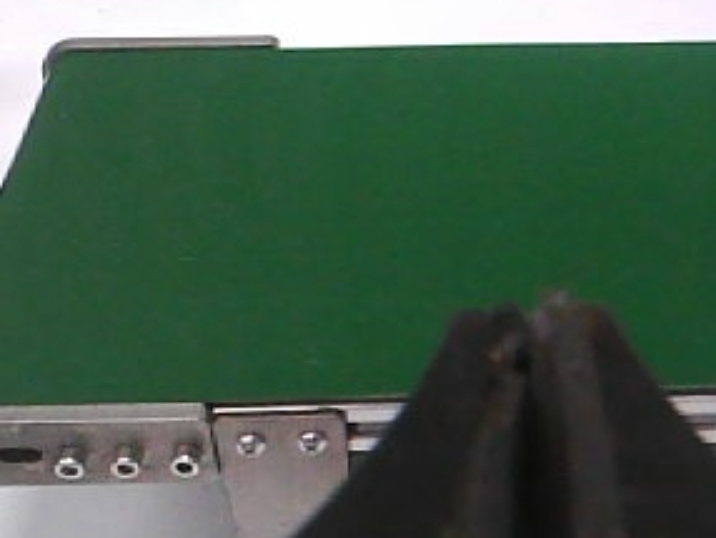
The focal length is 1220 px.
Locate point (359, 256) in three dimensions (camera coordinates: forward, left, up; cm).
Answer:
(36.0, 0.0, 0.4)

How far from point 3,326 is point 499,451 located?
282 mm

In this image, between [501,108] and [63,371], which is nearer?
[63,371]

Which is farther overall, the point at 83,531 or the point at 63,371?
the point at 83,531

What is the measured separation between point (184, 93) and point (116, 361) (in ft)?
0.363

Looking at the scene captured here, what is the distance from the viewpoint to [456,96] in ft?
1.328

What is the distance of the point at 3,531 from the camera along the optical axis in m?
0.391

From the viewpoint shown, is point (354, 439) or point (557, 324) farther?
point (354, 439)

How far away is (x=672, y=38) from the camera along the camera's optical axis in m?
0.526

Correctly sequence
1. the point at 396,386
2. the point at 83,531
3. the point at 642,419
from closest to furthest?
the point at 642,419 → the point at 396,386 → the point at 83,531

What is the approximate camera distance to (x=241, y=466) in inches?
13.30

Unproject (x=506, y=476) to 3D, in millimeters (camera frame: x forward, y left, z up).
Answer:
(89, -11, -15)

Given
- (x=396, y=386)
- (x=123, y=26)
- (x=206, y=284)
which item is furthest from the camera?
(x=123, y=26)

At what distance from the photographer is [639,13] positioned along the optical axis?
0.539 metres

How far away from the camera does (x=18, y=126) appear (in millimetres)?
517

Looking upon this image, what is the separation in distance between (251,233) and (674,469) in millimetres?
292

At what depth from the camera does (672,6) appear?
542 mm

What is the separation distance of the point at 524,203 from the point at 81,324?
0.423ft

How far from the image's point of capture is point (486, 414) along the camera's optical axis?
0.309ft

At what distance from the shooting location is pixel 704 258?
13.67 inches

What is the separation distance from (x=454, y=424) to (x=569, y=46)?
34.4cm

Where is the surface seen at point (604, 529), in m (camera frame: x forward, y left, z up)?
(0.078, -0.015, -0.016)
